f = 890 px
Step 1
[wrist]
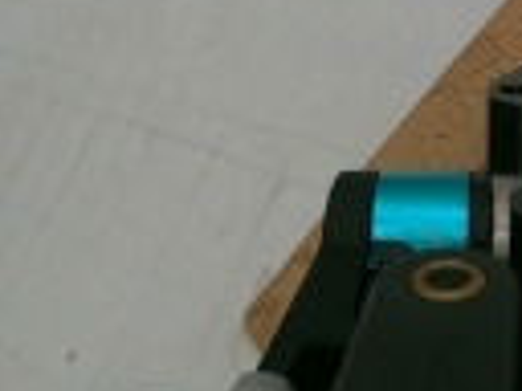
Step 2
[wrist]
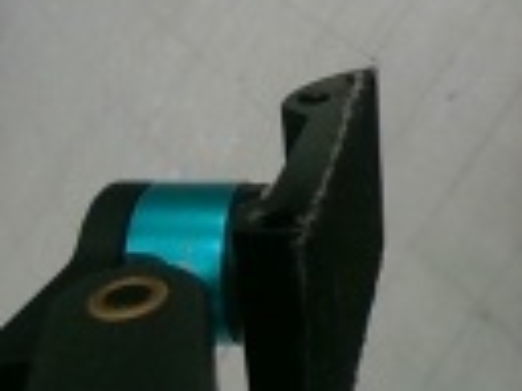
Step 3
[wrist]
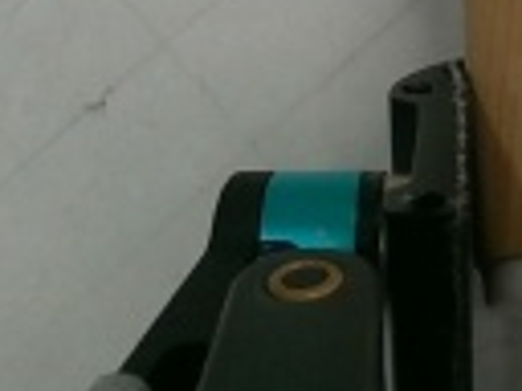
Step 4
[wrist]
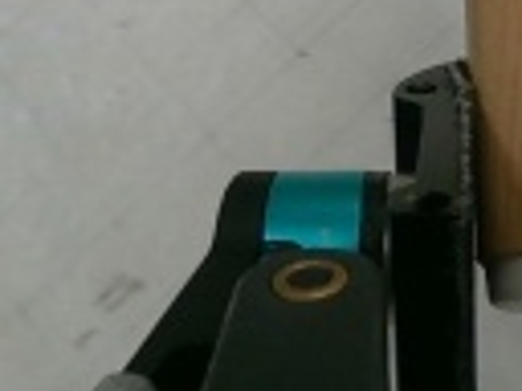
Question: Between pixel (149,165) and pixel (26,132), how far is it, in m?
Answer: 0.031

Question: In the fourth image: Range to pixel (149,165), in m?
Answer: 0.181

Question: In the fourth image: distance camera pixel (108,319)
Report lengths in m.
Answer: 0.173

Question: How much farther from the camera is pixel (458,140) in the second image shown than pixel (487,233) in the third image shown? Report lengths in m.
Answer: 0.075

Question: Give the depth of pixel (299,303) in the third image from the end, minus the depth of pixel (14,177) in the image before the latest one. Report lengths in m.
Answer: -0.056

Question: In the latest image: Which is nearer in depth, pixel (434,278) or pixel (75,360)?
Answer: pixel (434,278)

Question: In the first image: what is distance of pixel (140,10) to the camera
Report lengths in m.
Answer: 0.202

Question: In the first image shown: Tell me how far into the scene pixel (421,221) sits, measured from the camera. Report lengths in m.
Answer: 0.080

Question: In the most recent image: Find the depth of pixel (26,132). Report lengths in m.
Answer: 0.196

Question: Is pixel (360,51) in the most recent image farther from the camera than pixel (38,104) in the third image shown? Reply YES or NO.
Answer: YES.

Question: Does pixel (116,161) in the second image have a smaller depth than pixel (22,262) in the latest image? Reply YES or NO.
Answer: NO.

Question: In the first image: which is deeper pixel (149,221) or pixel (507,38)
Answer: pixel (149,221)

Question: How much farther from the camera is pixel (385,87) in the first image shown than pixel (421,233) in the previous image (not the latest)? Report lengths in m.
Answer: 0.075

